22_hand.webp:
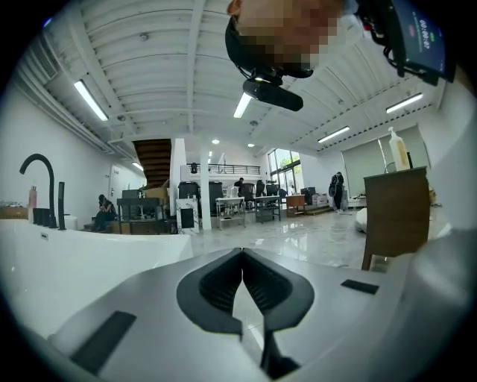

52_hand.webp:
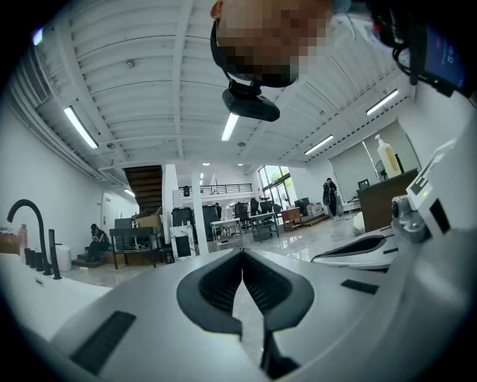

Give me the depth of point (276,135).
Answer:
10.0 feet
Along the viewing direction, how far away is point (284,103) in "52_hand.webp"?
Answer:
5.9 feet
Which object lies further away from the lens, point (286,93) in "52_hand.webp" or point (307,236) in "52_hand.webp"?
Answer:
point (307,236) in "52_hand.webp"
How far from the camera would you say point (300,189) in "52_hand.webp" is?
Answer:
17.5 feet
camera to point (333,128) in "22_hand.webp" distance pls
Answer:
9.5 feet
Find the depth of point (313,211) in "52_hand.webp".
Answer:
14.6 feet
